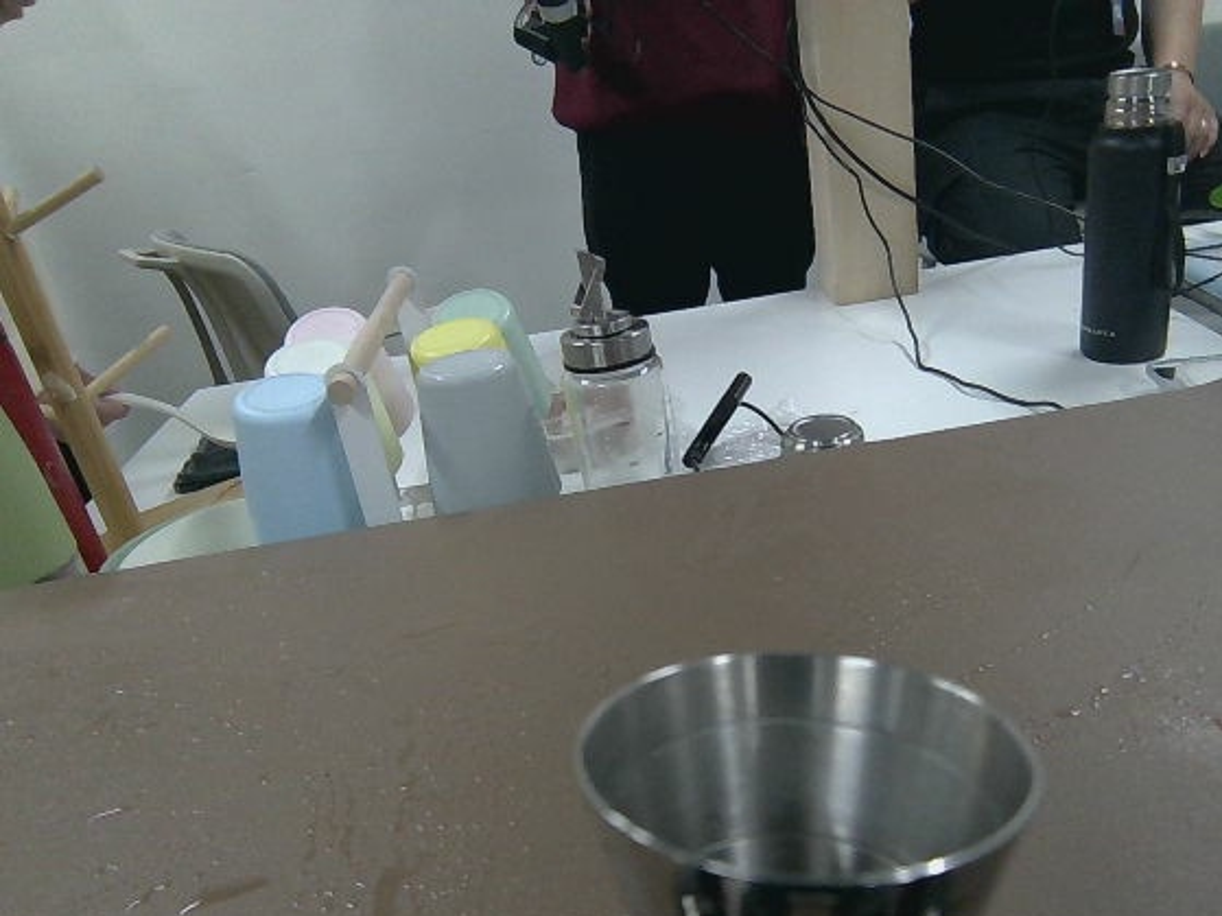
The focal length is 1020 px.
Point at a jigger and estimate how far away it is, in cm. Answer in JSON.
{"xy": [814, 814], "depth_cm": 21.9}
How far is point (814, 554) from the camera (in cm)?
43.9
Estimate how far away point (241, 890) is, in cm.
30.5
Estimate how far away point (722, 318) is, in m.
1.129
